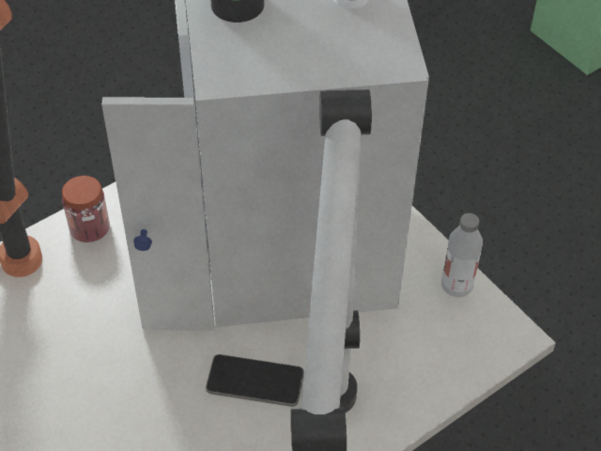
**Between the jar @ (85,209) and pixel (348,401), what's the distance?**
About 0.56m.

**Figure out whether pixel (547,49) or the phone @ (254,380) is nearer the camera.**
I'd say the phone @ (254,380).

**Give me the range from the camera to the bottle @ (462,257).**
1.88m.

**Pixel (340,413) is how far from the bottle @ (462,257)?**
I'd say 0.65m.

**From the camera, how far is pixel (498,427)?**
The depth is 2.61m.

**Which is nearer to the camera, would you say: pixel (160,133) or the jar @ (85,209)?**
Pixel (160,133).

